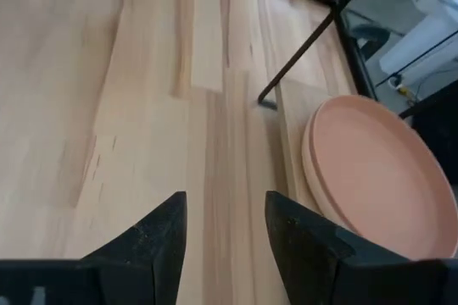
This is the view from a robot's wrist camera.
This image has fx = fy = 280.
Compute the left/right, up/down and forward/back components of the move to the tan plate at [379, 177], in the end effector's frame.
18.2 cm to the right, 7.7 cm down and 18.2 cm forward
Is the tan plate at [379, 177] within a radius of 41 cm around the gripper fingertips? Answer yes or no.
Yes
